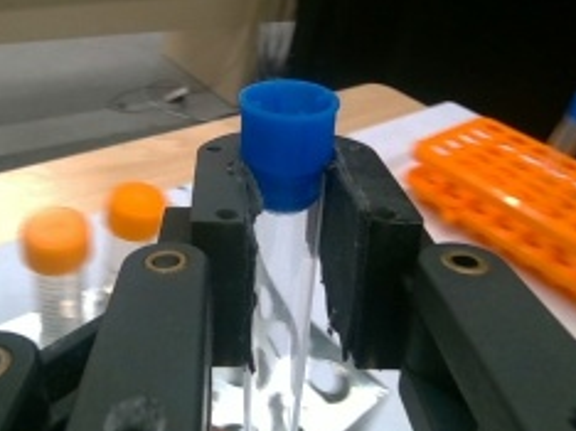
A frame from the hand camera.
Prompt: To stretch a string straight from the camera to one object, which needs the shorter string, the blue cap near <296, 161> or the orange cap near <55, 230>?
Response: the blue cap

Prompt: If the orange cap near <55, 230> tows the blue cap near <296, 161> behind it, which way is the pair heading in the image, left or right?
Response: left

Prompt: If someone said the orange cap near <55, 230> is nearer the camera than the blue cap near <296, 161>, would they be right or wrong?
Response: wrong

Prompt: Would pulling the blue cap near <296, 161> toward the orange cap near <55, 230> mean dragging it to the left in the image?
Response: yes

